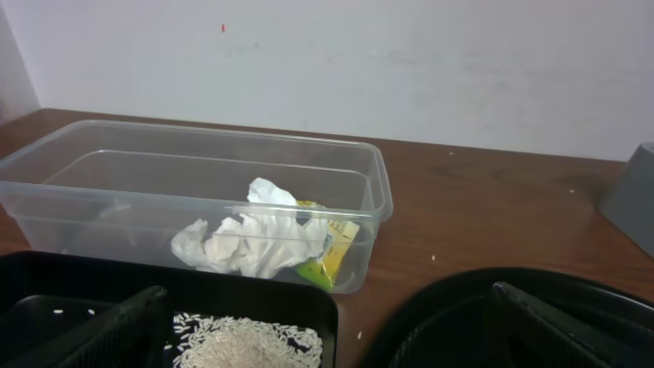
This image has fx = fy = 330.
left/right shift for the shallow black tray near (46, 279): left: 23 cm
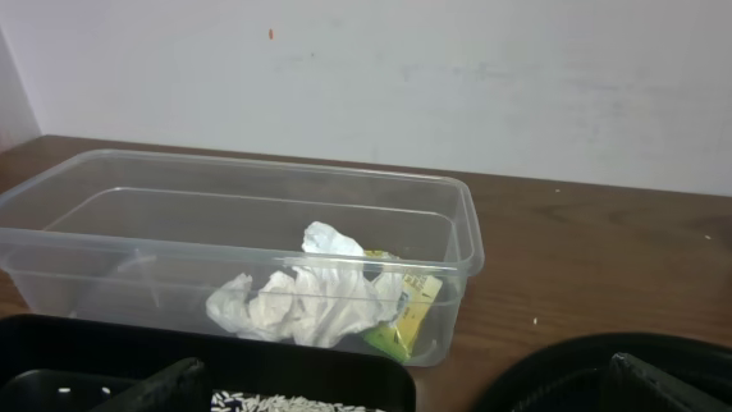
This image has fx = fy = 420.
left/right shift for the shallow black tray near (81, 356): left: 21 cm
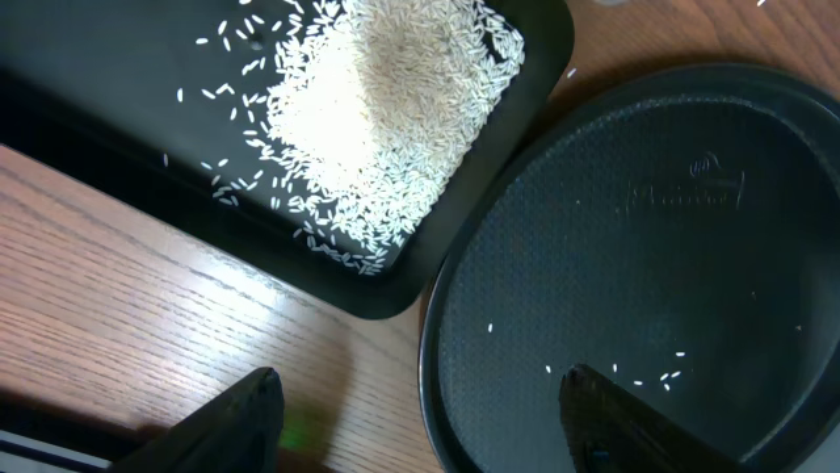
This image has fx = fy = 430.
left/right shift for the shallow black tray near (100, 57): left: 16 cm
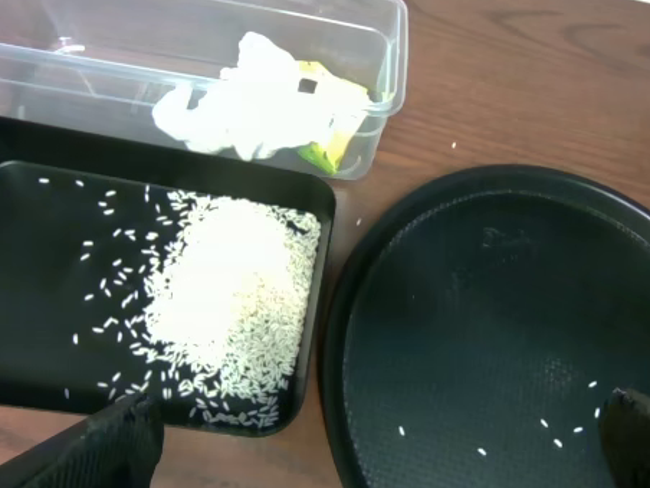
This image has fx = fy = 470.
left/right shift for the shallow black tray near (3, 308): left: 25 cm
